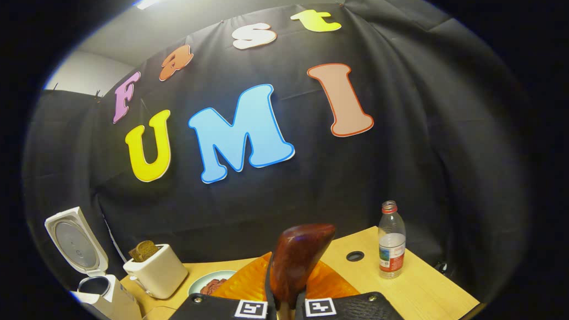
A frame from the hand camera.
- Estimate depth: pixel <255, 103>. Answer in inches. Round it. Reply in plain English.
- Along the camera's viewing axis, pixel <255, 103> is 22 inches out.
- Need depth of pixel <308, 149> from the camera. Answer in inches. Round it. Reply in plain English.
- In this image, the depth of pixel <308, 149> is roughly 21 inches.
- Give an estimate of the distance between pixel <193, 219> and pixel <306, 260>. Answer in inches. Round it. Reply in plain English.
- distance from pixel <193, 219> to pixel <306, 260> is roughly 26 inches
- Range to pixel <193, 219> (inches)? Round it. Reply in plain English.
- Seen from the camera, pixel <193, 219> lies at a depth of 23 inches.
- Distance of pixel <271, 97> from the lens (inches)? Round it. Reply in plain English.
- From where the picture was taken, pixel <271, 97> is about 22 inches away.
